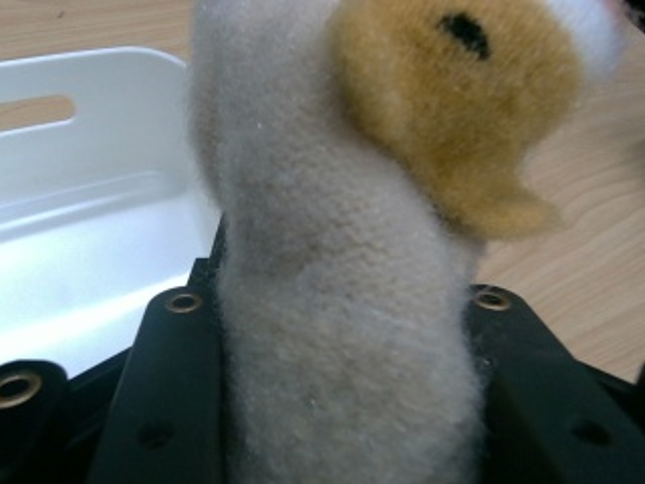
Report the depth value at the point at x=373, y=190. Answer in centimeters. 6.4 centimeters
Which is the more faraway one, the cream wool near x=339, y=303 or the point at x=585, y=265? the point at x=585, y=265
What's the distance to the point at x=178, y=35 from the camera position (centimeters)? 37.5 centimeters
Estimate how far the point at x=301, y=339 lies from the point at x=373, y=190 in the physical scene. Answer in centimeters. 2.4 centimeters
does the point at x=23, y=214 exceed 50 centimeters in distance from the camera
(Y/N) N
